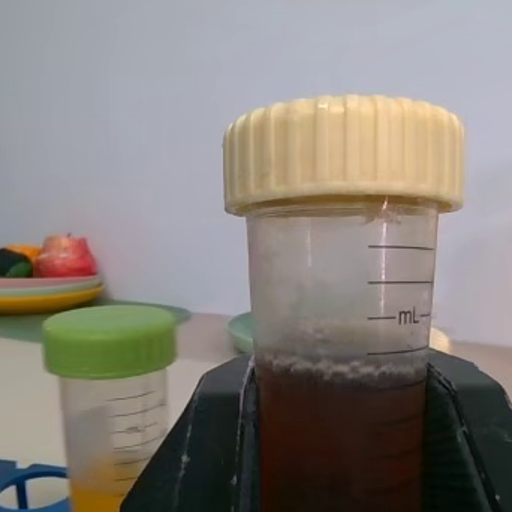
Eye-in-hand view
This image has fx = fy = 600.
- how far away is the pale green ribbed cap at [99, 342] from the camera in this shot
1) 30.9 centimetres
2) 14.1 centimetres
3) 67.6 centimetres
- 2
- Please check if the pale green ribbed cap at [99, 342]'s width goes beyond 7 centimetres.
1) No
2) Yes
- 1
